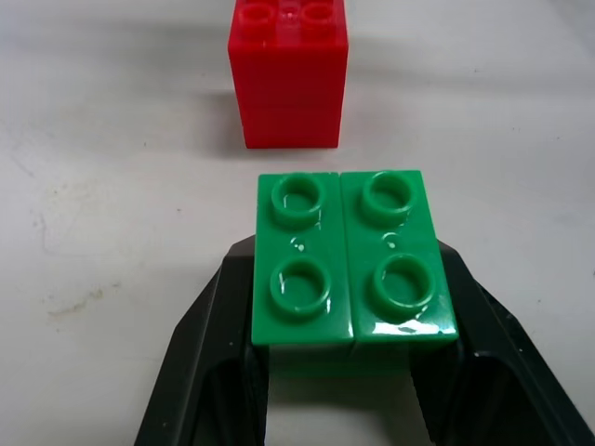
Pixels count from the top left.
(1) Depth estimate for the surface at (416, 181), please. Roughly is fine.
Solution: about 0.08 metres
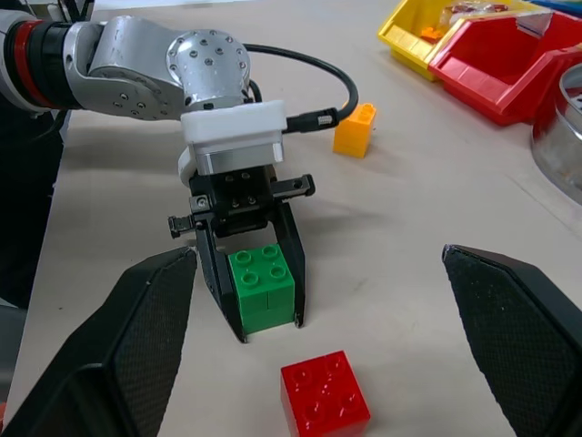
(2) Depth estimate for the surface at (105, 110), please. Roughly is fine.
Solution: about 0.26 metres
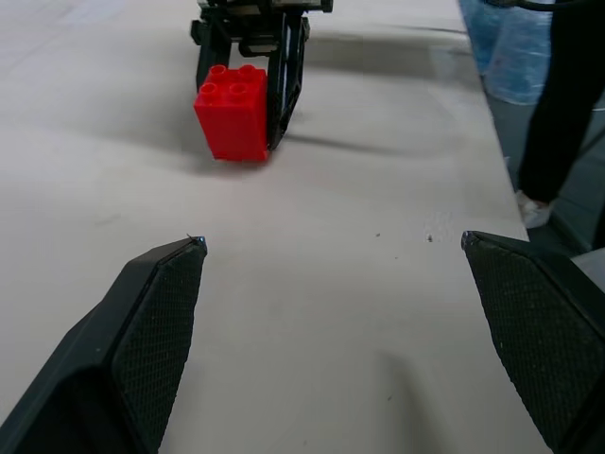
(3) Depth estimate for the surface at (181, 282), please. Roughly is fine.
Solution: about 0.08 metres
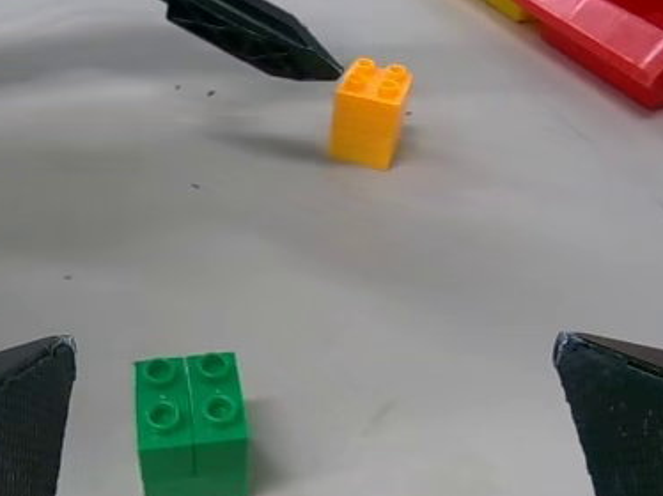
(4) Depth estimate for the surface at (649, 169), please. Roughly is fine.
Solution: about 0.39 metres
